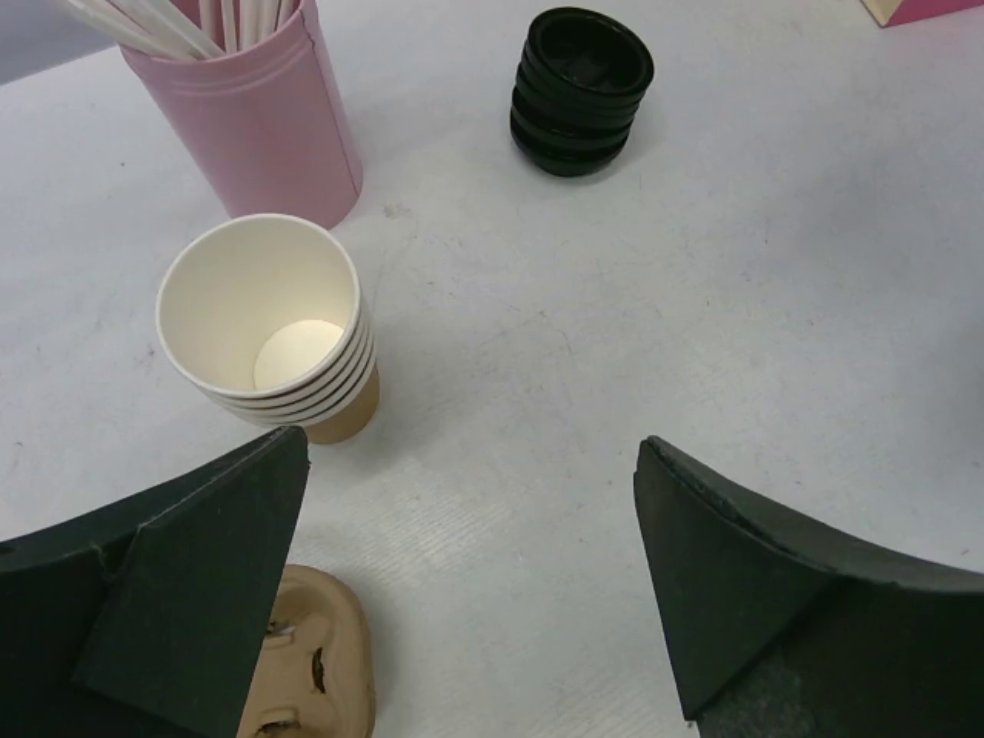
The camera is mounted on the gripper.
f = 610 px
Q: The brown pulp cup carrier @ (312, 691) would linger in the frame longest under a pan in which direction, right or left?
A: Left
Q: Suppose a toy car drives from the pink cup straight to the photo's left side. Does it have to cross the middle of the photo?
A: No
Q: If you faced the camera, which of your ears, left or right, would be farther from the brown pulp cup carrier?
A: Left
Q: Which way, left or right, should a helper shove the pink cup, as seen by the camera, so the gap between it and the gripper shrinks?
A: Right
